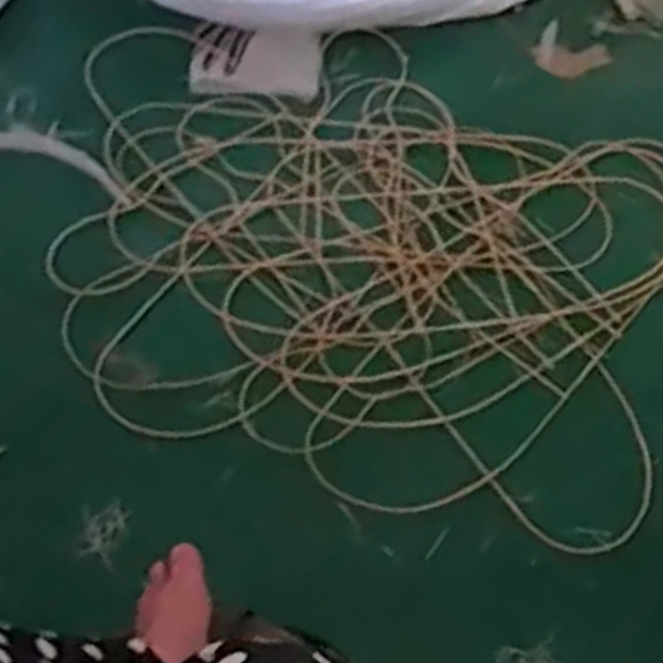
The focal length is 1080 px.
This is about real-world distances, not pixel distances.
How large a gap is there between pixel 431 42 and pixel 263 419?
0.775 meters

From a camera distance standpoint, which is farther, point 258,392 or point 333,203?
point 333,203

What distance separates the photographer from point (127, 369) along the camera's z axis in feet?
5.010

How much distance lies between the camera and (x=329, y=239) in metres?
1.634

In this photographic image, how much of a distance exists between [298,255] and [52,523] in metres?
0.514

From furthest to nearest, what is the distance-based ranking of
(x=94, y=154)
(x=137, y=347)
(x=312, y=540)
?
(x=94, y=154)
(x=137, y=347)
(x=312, y=540)

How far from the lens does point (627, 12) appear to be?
190.2cm

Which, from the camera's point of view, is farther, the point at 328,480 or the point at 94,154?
the point at 94,154

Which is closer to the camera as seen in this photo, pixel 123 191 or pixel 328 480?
pixel 328 480

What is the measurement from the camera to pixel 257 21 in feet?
6.073

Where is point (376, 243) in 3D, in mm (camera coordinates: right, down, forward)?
(69, -134, 1628)

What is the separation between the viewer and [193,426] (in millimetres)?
1477

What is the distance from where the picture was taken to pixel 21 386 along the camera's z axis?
1.605 metres

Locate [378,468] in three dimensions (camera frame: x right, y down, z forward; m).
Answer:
(0.062, 0.179, 1.433)

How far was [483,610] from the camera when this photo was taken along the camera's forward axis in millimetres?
1328

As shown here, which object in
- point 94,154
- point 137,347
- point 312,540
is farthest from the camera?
point 94,154

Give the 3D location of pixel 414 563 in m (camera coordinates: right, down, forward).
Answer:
(0.104, 0.288, 1.360)

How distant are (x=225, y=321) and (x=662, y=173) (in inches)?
28.66

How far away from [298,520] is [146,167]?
0.657 meters

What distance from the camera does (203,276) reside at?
159.6 centimetres

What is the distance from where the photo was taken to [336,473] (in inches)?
56.40

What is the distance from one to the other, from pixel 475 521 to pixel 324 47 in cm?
88.5

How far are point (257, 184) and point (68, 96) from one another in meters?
0.396
